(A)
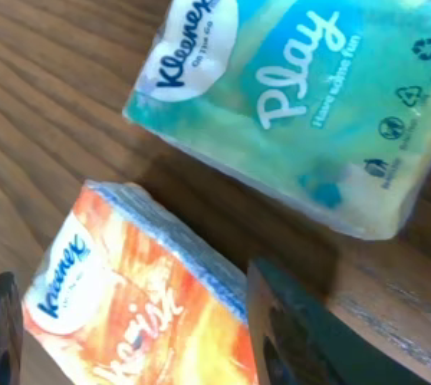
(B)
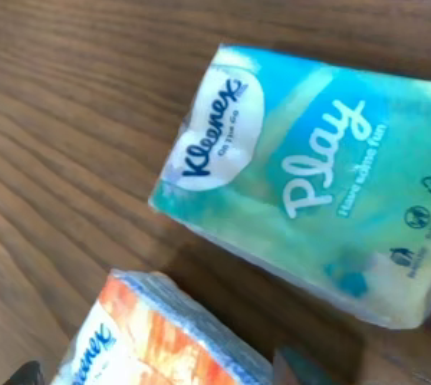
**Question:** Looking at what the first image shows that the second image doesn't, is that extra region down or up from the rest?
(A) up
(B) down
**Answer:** (B)

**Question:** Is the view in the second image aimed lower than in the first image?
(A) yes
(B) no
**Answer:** (B)

